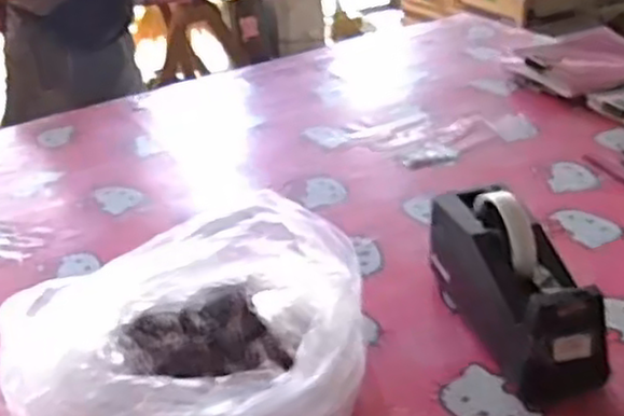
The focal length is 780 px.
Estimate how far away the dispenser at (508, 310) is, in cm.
69.9
